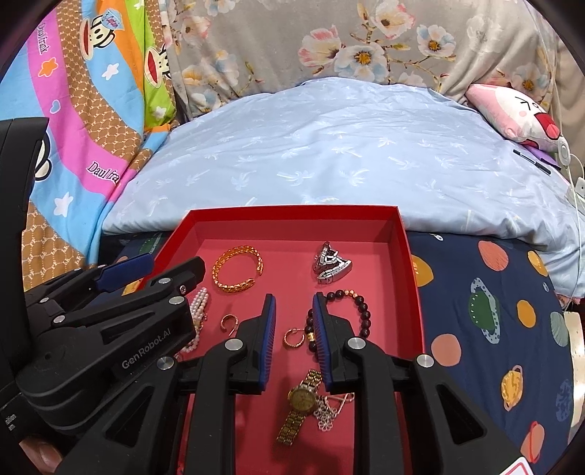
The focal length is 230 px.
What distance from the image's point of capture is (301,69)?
72.9 cm

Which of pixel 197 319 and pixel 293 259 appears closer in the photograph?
pixel 197 319

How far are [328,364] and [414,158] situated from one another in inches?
13.90

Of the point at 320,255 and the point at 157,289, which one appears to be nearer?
the point at 157,289

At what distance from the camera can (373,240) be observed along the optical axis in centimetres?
23.7

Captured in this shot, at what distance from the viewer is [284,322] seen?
0.193m

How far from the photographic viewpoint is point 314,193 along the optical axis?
267 mm

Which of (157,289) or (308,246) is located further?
(308,246)

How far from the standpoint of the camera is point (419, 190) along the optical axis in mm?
248

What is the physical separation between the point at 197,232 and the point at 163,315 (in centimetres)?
21.6

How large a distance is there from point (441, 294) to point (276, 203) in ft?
0.676

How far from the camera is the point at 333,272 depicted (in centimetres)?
21.0

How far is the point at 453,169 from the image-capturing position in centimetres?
27.8

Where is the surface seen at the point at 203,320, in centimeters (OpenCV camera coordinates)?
(-8.9, 7.3, 20.3)

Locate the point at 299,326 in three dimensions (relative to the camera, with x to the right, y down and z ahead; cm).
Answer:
(0.5, 7.0, 18.7)

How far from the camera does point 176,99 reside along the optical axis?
2.404 feet

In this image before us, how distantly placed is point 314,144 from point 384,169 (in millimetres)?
144

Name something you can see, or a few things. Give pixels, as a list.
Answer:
- gold hoop earring (293,338)
